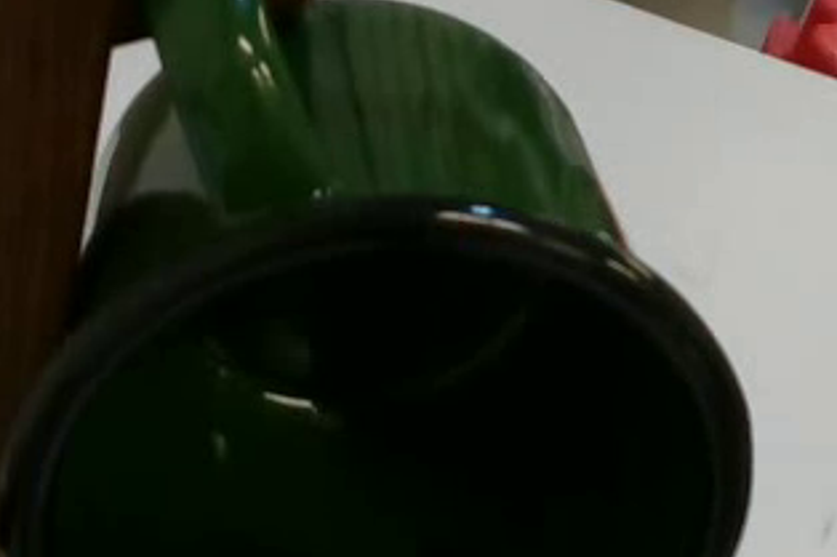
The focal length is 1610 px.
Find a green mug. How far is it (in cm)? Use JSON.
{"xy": [374, 406], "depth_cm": 27.2}
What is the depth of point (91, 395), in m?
0.179
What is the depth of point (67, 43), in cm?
18.0
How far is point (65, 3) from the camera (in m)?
0.176
